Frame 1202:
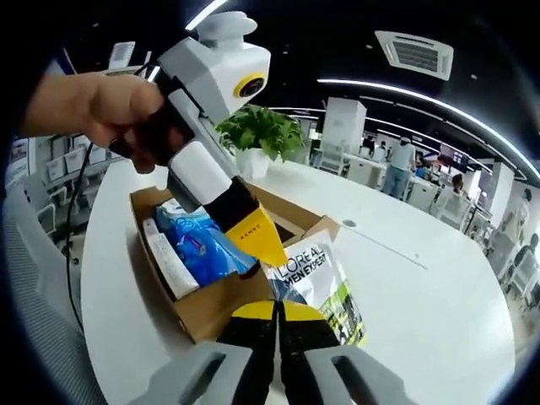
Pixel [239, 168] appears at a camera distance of 73cm.
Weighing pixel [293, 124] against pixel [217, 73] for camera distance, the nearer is pixel [217, 73].
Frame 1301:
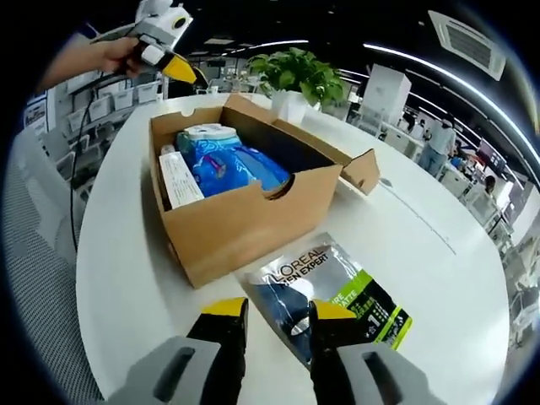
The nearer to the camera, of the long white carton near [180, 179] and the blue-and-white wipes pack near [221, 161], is the long white carton.
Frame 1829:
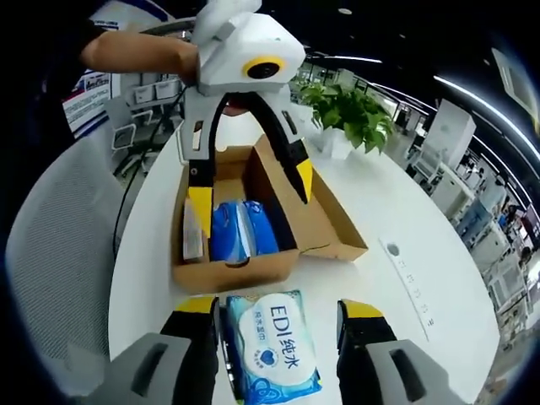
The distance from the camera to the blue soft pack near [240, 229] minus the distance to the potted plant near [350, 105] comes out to -23cm.
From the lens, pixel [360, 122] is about 50cm away.
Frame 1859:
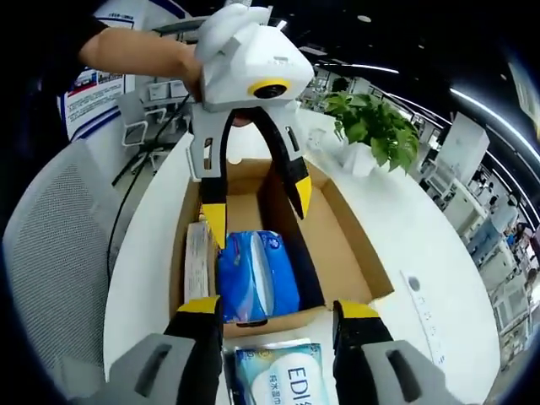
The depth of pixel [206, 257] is 20cm.
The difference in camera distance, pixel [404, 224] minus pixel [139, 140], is -78cm.
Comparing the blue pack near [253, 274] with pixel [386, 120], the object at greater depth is pixel [386, 120].
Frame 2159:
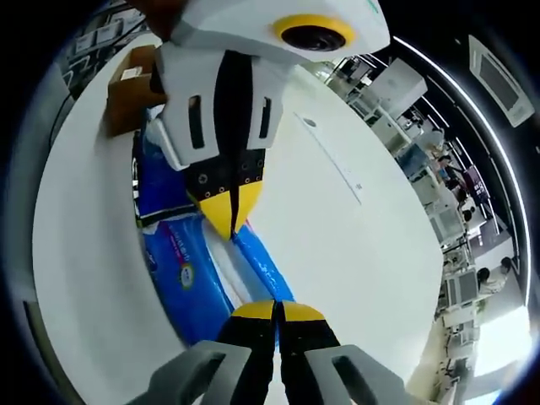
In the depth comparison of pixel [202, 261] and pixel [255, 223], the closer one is pixel [202, 261].
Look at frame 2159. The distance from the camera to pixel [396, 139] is 234cm.
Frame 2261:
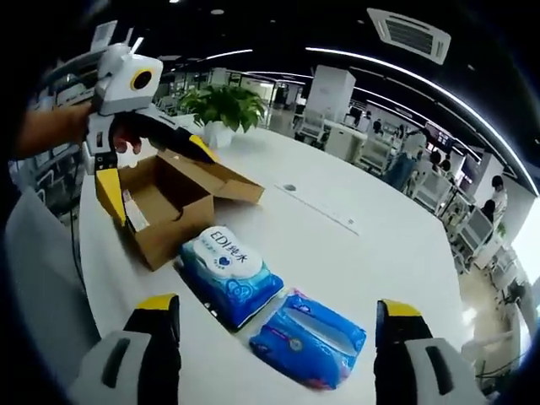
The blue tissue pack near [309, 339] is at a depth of 16cm.
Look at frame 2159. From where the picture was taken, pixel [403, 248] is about 37cm away.
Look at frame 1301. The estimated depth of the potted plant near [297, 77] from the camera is 46cm.
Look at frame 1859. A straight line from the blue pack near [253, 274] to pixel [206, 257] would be 6cm long.
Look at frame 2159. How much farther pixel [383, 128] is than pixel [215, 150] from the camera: 226cm.
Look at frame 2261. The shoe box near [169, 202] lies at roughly 38cm from the camera.
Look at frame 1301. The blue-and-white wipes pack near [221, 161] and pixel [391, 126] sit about 328cm from each other.
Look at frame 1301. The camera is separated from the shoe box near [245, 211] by 11cm.
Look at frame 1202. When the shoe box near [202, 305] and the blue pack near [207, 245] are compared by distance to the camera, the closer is the shoe box.
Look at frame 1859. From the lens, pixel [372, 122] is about 44cm away.
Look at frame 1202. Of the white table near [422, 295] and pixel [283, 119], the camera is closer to the white table near [422, 295].
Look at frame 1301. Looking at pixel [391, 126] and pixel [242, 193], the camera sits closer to pixel [242, 193].
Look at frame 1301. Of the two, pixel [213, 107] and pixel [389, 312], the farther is pixel [213, 107].
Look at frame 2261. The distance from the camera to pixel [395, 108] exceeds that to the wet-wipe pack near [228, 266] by 398cm.
